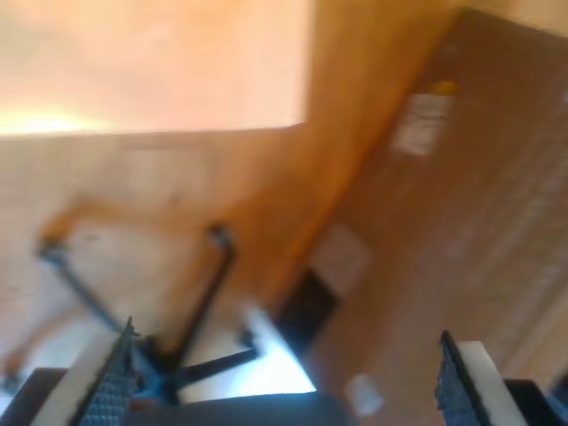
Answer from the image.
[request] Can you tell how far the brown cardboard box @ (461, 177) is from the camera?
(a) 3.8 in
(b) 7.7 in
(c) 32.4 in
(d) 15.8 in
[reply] d
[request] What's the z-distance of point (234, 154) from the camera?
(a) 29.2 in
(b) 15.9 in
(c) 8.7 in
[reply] b
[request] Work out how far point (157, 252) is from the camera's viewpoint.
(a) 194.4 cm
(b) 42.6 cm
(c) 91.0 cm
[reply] b
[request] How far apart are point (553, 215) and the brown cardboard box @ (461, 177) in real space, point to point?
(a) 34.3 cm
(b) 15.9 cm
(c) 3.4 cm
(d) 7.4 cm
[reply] d
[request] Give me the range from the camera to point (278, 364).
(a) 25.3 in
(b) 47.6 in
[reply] a
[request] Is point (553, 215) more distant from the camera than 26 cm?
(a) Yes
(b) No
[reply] a
